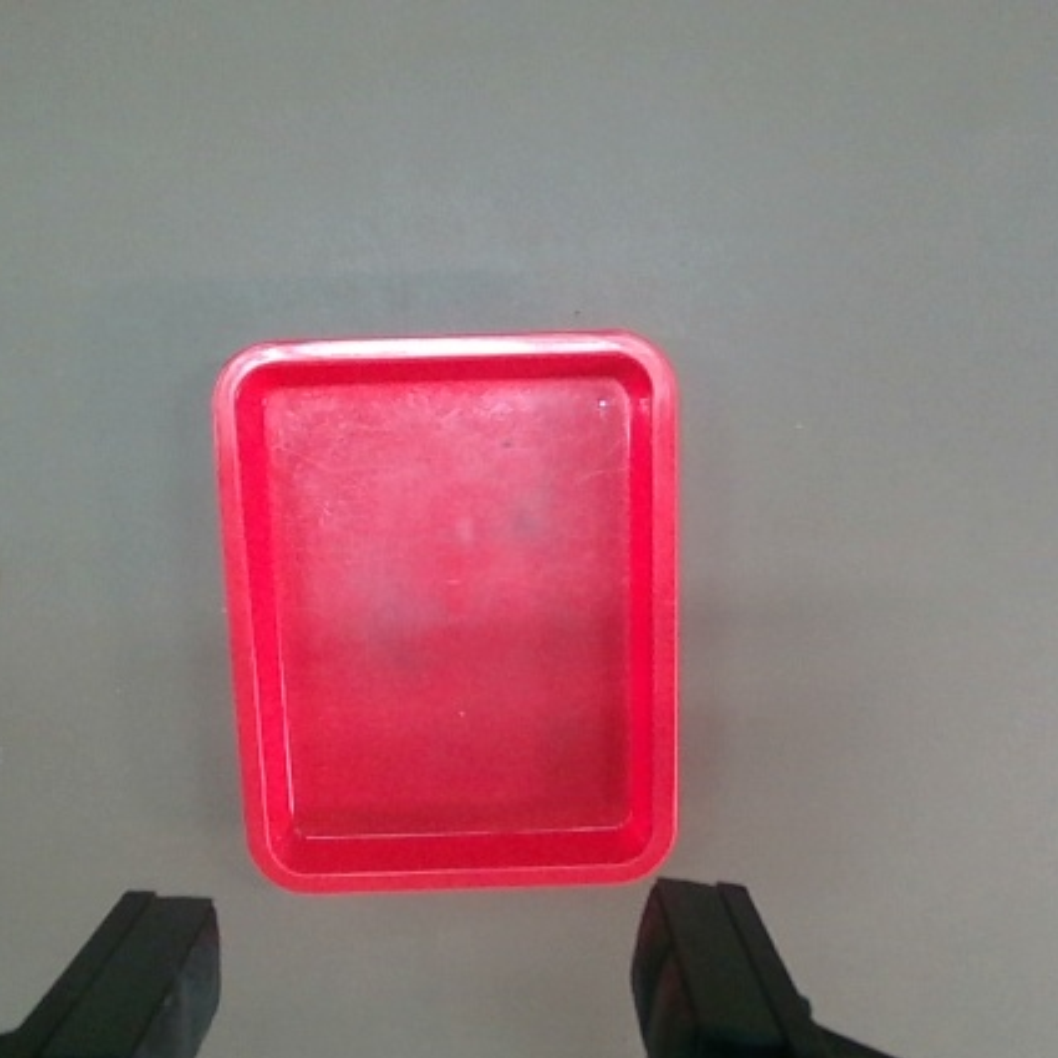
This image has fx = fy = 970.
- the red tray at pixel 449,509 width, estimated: 10.4 inches.
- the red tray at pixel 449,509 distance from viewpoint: 22.9 inches.
